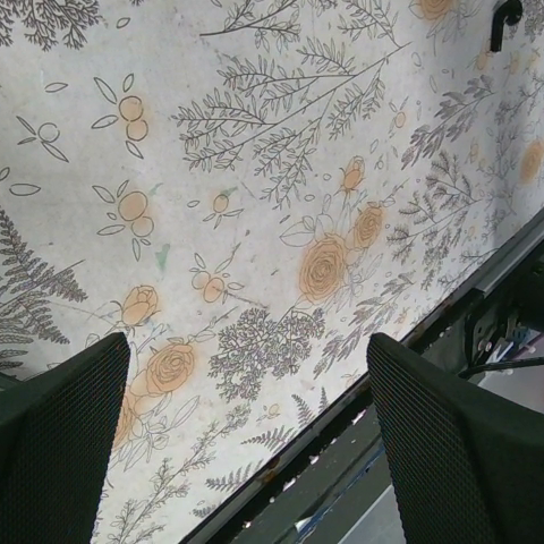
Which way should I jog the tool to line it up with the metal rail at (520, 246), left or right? right
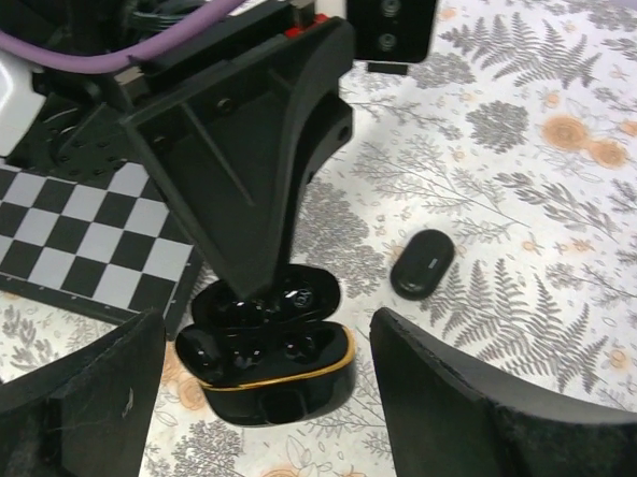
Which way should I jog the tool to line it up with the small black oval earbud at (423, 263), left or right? right
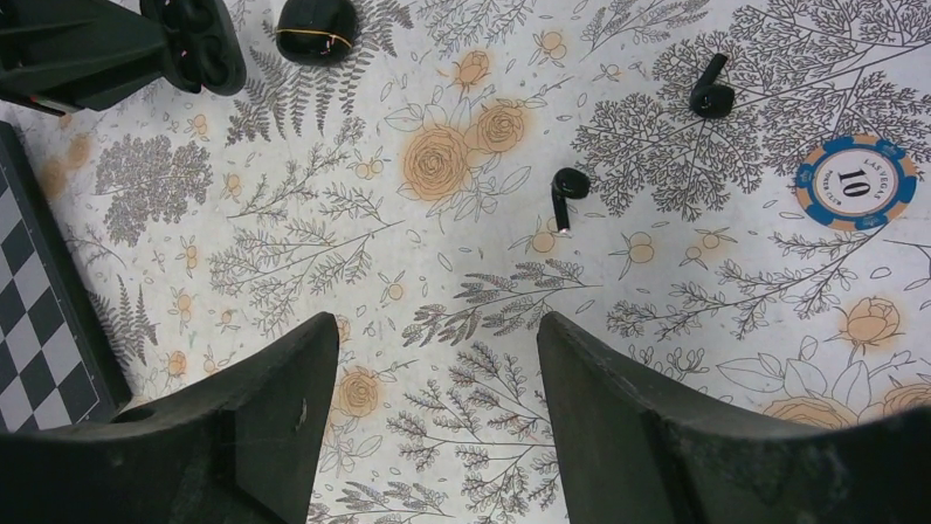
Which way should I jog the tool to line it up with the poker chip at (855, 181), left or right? right
